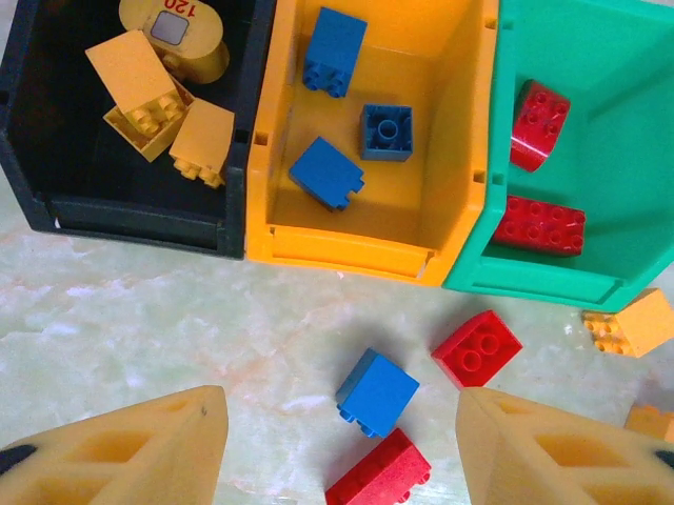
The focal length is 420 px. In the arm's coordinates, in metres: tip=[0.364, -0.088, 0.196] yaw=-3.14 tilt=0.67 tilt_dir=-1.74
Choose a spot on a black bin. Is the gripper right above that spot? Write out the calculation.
Black bin: pixel (32, 158)
Where the gripper would land: (305, 338)
Offset right in the picture ≈ -0.146 m
Offset up in the picture ≈ 0.092 m
Picture right, in the arm's axes = (cos(yaw), sin(yaw)) = (cos(-3.14), sin(-3.14)) = (-1.000, -0.002)
Picture up, in the arm's axes = (-sin(yaw), cos(yaw)) = (0.002, -1.000)
Move = offset right · picture right + offset up · picture up = -0.146 · (-1.000, -0.002) + 0.092 · (0.002, -1.000) = (0.146, -0.092) m
Goal = tip + move = (0.364, -0.088) + (0.146, -0.092) = (0.510, -0.180) m
Length of the move = √(0.146² + (-0.092)²) = 0.173 m
Lined up (within 0.02 m)? 0.173 ≥ 0.02, so no
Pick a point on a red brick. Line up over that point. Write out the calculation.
Red brick: pixel (476, 348)
Where the gripper would land: (305, 338)
Offset right in the picture ≈ 0.109 m
Offset up in the picture ≈ -0.005 m
Picture right, in the arm's axes = (cos(yaw), sin(yaw)) = (cos(-3.14), sin(-3.14)) = (-1.000, -0.002)
Picture up, in the arm's axes = (-sin(yaw), cos(yaw)) = (0.002, -1.000)
Move = offset right · picture right + offset up · picture up = 0.109 · (-1.000, -0.002) + (-0.005) · (0.002, -1.000) = (-0.109, 0.005) m
Goal = tip + move = (0.364, -0.088) + (-0.109, 0.005) = (0.255, -0.083) m
Length of the move = √((-0.109)² + 0.005²) = 0.109 m
Lined up before moving (within 0.02 m)? 0.109 ≥ 0.02, so no
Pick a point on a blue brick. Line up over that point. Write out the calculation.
Blue brick: pixel (376, 392)
Where the gripper would land: (305, 338)
Offset right in the picture ≈ 0.041 m
Offset up in the picture ≈ -0.030 m
Picture right, in the arm's axes = (cos(yaw), sin(yaw)) = (cos(-3.14), sin(-3.14)) = (-1.000, -0.002)
Picture up, in the arm's axes = (-sin(yaw), cos(yaw)) = (0.002, -1.000)
Move = offset right · picture right + offset up · picture up = 0.041 · (-1.000, -0.002) + (-0.030) · (0.002, -1.000) = (-0.041, 0.030) m
Goal = tip + move = (0.364, -0.088) + (-0.041, 0.030) = (0.323, -0.058) m
Length of the move = √((-0.041)² + 0.030²) = 0.051 m
Lined up before moving (within 0.02 m)? 0.051 ≥ 0.02, so no
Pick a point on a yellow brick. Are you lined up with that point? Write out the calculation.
Yellow brick: pixel (632, 323)
Where the gripper would land: (305, 338)
Offset right in the picture ≈ 0.211 m
Offset up in the picture ≈ 0.013 m
Picture right, in the arm's axes = (cos(yaw), sin(yaw)) = (cos(-3.14), sin(-3.14)) = (-1.000, -0.002)
Picture up, in the arm's axes = (-sin(yaw), cos(yaw)) = (0.002, -1.000)
Move = offset right · picture right + offset up · picture up = 0.211 · (-1.000, -0.002) + 0.013 · (0.002, -1.000) = (-0.211, -0.013) m
Goal = tip + move = (0.364, -0.088) + (-0.211, -0.013) = (0.153, -0.101) m
Length of the move = √((-0.211)² + (-0.013)²) = 0.211 m
Lined up (within 0.02 m)? 0.211 ≥ 0.02, so no
